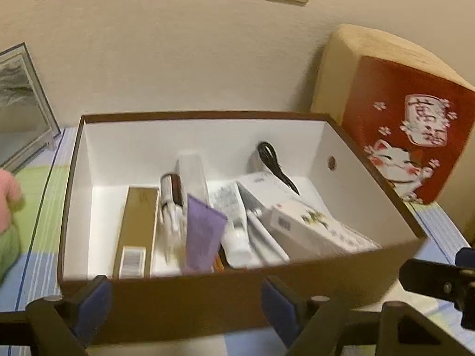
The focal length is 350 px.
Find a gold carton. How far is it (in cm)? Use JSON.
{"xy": [138, 228], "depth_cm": 35.1}
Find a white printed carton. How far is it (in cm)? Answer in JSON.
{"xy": [317, 224], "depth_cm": 34.0}
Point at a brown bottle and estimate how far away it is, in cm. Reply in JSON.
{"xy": [172, 191], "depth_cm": 38.4}
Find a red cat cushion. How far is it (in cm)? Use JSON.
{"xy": [410, 126], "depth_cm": 42.2}
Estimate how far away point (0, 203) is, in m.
0.33
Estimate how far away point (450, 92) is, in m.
0.37
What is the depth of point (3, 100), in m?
0.45
